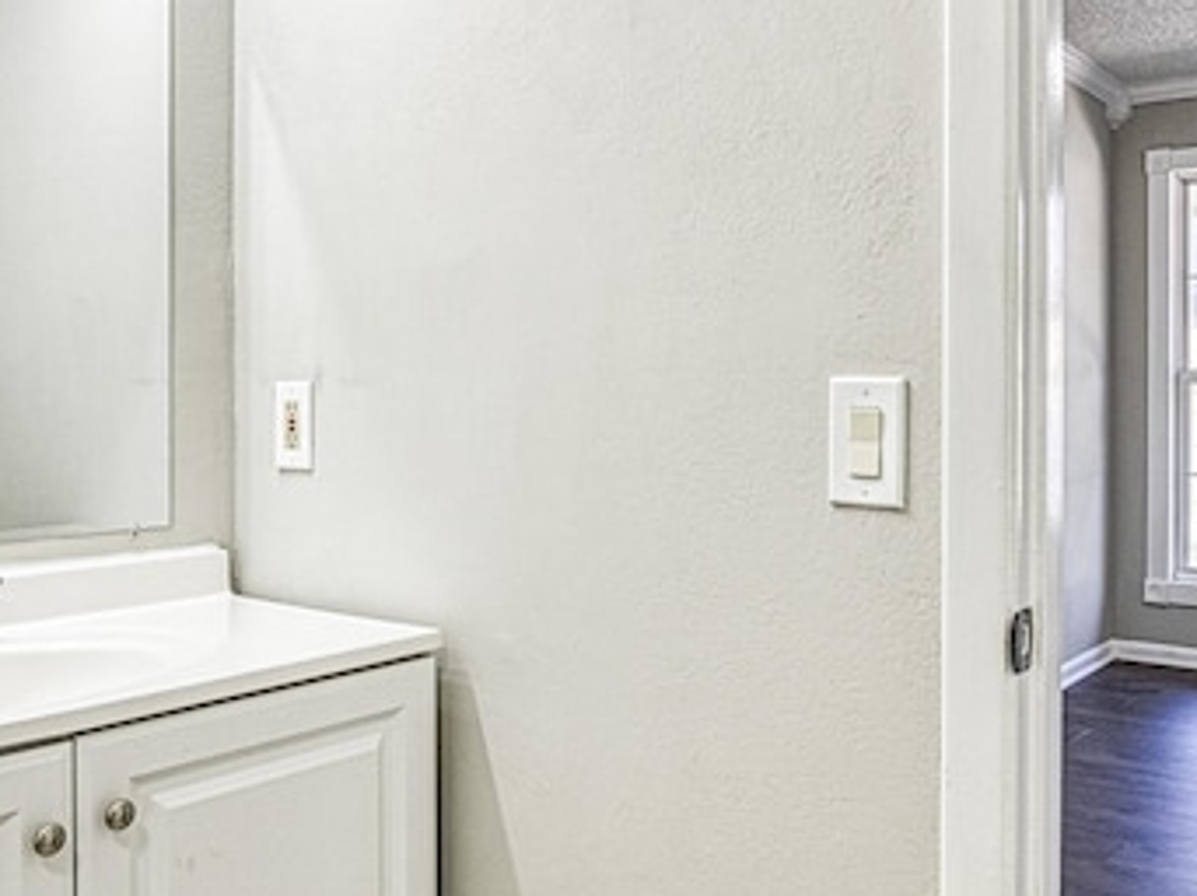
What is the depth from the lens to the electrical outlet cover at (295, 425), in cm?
178.5
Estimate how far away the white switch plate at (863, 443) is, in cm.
120.5
